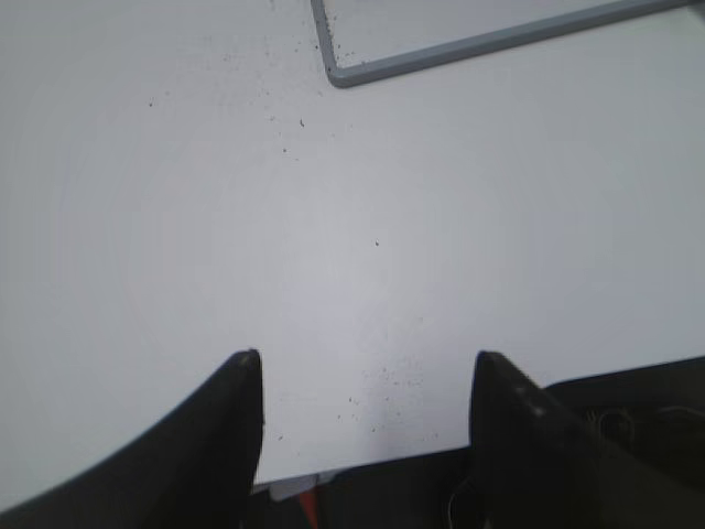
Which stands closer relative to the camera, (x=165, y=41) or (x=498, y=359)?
(x=498, y=359)

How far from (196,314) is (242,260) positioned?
4.3 cm

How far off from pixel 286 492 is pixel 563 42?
0.327 m

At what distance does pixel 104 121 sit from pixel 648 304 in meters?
0.364

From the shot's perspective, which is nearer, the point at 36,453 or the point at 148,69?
the point at 36,453

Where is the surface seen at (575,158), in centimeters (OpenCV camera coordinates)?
(13.5, -5.6, 33.5)

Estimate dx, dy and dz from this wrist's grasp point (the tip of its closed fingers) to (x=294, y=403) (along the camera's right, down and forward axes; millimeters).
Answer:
(-38, 57, 193)

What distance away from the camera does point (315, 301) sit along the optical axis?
32.8cm

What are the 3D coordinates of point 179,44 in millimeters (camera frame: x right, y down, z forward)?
(-124, -143, 383)

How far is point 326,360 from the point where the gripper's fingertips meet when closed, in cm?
20.2

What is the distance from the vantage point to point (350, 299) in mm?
326

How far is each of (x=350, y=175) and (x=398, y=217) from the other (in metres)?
0.042

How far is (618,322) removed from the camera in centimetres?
30.8

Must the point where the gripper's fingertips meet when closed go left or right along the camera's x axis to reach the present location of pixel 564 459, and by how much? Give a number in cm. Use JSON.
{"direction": "right", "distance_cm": 2.7}

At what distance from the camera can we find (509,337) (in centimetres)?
31.2

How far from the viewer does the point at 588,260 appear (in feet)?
1.044

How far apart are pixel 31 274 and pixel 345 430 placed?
223 millimetres

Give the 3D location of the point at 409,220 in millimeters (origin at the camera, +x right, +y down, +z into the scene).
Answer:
(33, -17, 335)

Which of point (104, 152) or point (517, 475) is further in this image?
point (104, 152)

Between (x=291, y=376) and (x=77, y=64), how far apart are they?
269 mm

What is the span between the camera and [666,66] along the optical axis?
34.3 cm

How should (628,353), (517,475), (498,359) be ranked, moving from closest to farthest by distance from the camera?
(517,475)
(498,359)
(628,353)

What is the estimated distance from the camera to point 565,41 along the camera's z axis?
0.355 meters

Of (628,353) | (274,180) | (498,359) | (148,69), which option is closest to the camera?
(498,359)

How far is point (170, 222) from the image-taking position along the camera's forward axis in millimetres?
350

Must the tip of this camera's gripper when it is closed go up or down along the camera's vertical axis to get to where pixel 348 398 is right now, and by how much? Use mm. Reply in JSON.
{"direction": "down", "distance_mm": 54}

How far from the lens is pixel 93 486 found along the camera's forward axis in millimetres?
69
